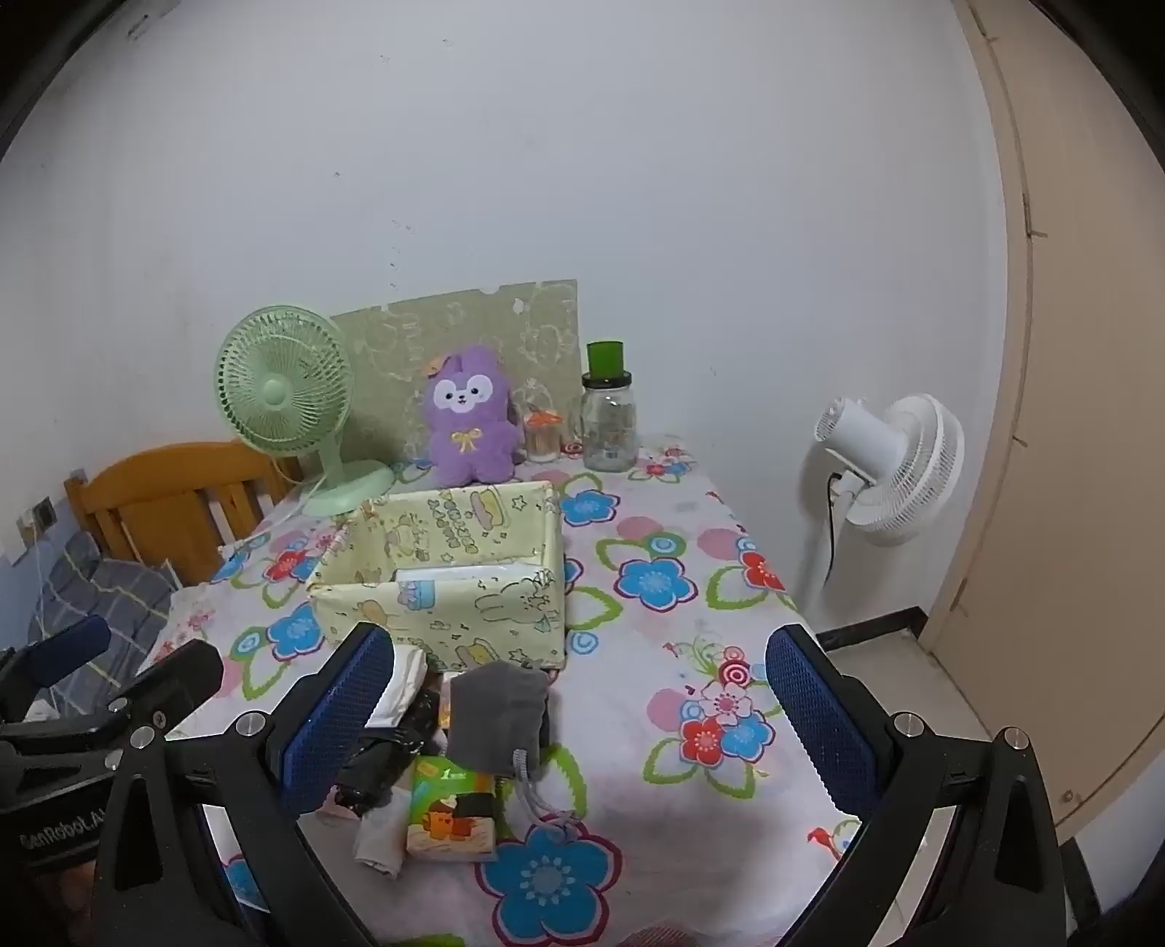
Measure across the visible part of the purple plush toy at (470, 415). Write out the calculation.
True size: about 12.5 cm
Endpoints: (426, 420), (508, 412)
Size in the image = sqrt((508 - 426)^2 + (420 - 412)^2) = 82 px
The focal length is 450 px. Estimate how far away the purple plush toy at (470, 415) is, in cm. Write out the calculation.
Depth = focal length * true size / size in the image = 450 * 12.5 / 82 = 68.6 cm
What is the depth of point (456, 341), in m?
0.688
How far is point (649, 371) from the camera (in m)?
0.736
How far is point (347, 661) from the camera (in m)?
0.086
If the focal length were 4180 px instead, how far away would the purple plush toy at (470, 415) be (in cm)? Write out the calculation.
Depth = focal length * true size / size in the image = 4180 * 12.5 / 82 = 637.2 cm
